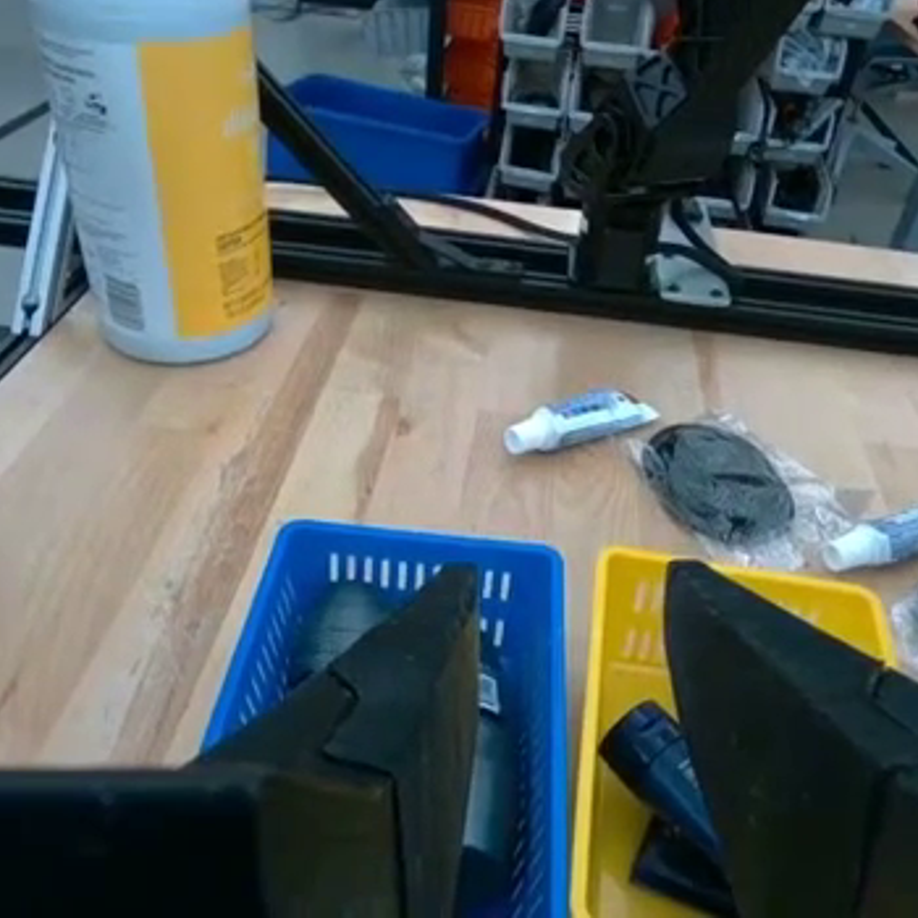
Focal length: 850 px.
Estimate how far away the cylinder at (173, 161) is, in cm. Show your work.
True span ≈ 10.5 cm
Edge pixels: (66, 173), (264, 152)
Span in the image = sqrt((264 - 66)^2 + (173 - 152)^2) = 199 px
Distance = focal length * true span / span in the image = 850 * 10.5 / 199 = 44.8 cm
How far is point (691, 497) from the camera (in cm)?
45.0
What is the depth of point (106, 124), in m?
0.423
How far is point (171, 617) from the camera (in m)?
0.369
